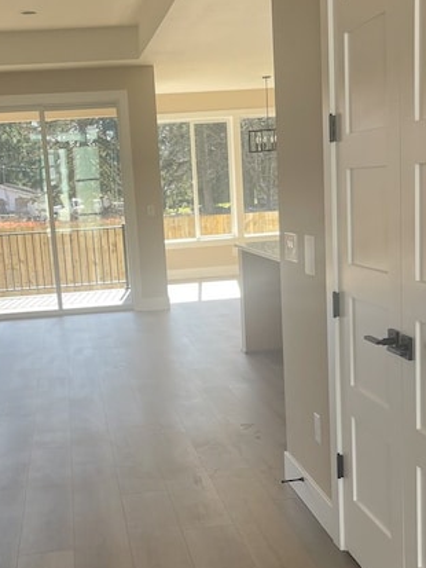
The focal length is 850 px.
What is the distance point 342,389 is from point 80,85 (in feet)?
23.1

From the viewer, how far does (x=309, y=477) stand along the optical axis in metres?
3.52

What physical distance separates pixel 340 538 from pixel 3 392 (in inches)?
137

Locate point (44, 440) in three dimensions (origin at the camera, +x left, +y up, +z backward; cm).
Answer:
(96, -89, -472)

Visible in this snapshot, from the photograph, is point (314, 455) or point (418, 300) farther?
point (314, 455)

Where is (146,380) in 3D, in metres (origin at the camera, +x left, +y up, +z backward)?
(0.49, -0.70, -6.12)

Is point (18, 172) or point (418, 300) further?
point (18, 172)

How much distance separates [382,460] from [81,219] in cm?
730

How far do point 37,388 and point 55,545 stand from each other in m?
2.84

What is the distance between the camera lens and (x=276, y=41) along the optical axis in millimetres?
3568

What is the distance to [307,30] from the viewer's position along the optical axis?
3.17m

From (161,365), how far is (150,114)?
12.4 ft

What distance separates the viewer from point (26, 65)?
874cm

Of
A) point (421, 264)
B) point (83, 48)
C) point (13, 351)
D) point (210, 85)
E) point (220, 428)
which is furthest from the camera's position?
point (210, 85)

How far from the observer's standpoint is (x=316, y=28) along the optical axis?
307 centimetres

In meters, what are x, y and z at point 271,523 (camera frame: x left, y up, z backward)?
(-0.24, -0.97, -3.38)

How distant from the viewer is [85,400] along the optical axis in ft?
18.4

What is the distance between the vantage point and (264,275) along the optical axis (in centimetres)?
687

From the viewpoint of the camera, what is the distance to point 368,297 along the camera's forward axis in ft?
8.84

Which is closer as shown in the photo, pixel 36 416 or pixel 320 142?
pixel 320 142

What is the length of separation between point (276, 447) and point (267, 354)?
8.00 ft

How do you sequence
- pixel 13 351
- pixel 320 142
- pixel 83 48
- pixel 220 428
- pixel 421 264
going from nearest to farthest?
pixel 421 264, pixel 320 142, pixel 220 428, pixel 13 351, pixel 83 48

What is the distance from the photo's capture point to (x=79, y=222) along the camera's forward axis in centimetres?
956
